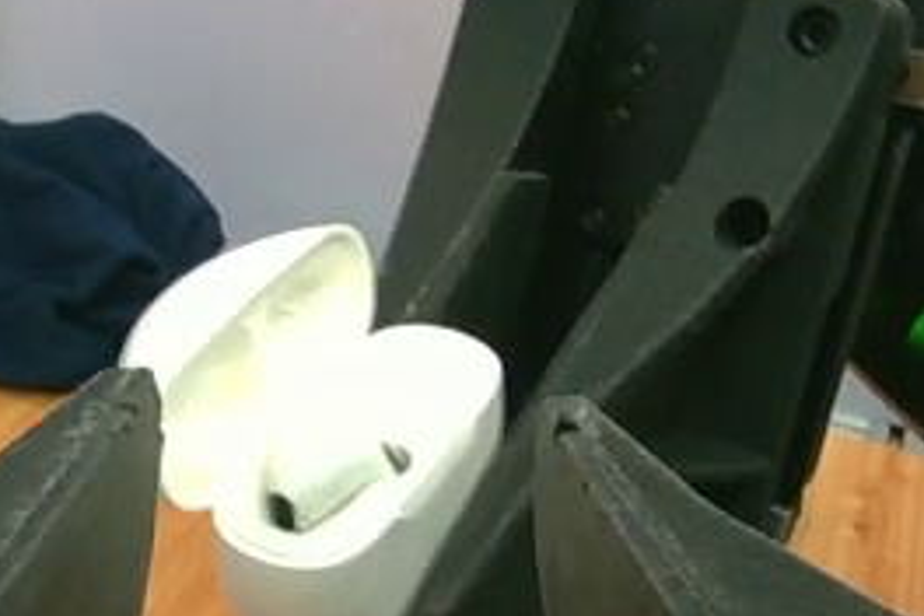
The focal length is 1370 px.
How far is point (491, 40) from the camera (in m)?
0.229
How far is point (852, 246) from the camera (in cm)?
22.1
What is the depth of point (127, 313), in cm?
71.6
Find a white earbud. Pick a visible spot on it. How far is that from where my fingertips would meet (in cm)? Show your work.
Where the fingertips would meet: at (336, 413), depth ≈ 14.9 cm
White earbud: at (327, 460), depth ≈ 15.4 cm
Forward = object depth − fingertip depth = 15.4 − 14.9 = 0.5 cm
Right of the fingertips ≈ -0.1 cm
Down from the fingertips ≈ 0.6 cm
Straight-line distance = √(forward² + right² + down²) = √(0.5² + (-0.1)² + 0.6²) = 0.8 cm
